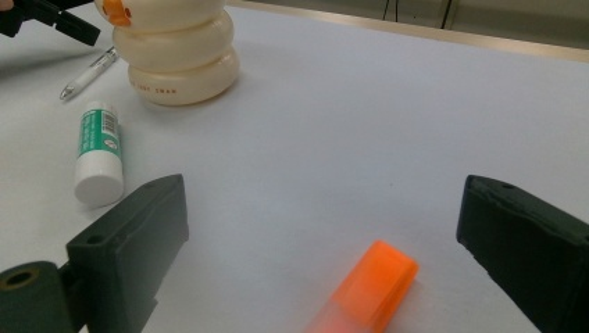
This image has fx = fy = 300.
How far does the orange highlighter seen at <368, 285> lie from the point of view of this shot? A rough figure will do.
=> 13 cm
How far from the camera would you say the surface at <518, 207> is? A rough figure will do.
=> 7 cm
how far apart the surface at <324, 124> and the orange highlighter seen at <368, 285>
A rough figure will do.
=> 14 cm
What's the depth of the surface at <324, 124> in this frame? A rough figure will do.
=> 24 cm
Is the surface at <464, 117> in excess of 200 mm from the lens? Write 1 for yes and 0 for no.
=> 1
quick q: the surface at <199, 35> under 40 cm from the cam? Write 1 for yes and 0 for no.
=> 1
